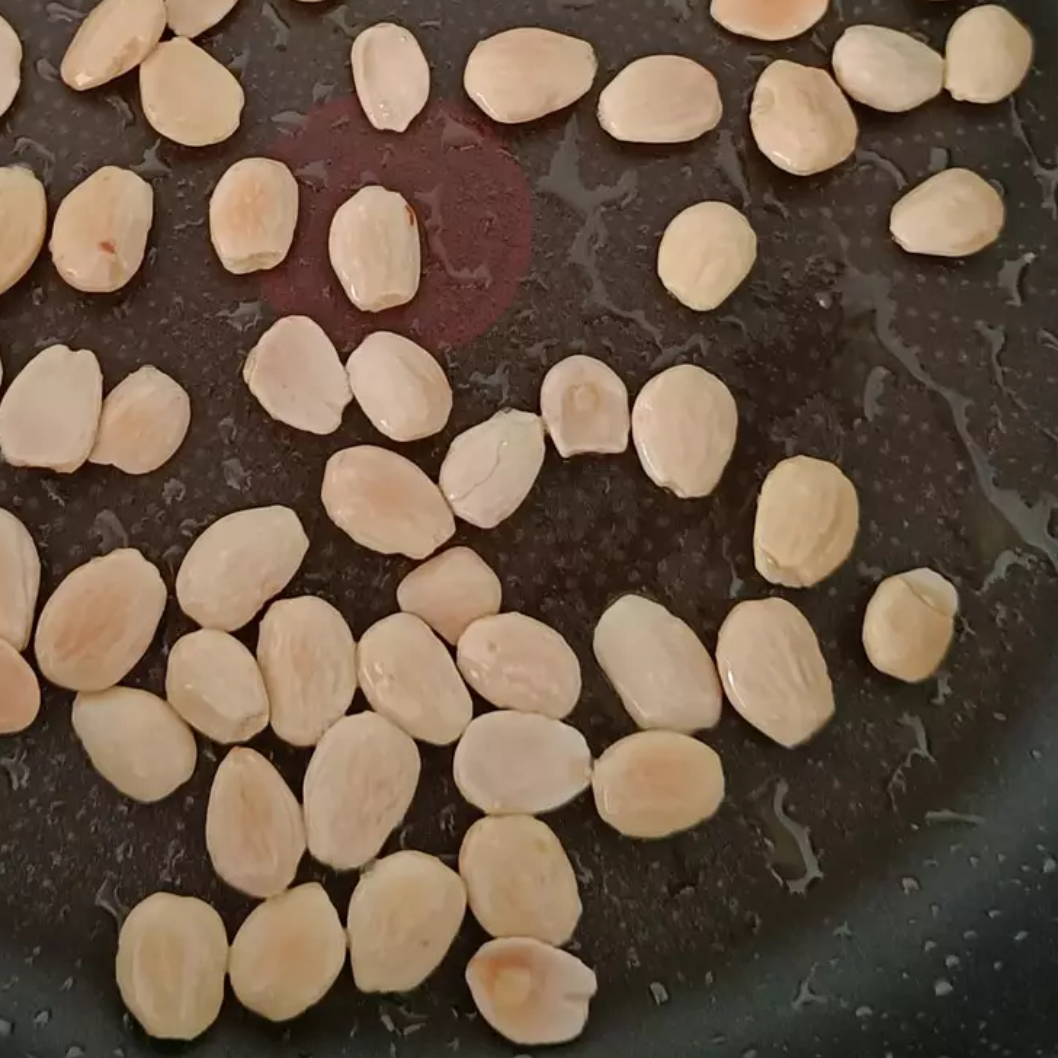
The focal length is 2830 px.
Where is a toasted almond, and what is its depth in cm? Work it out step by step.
Location: (356, 788)
Endpoints: (332, 868), (382, 715)
Size in pixels = sqrt((382 - 332)^2 + (868 - 715)^2) = 161 px
Real size: about 2.1 cm
Distance from the camera = focal length * real size / size in pixels = 2830 * 2.1 / 161 = 36.9 cm
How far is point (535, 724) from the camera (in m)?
0.371
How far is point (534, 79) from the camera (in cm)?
39.6
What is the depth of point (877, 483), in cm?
38.6
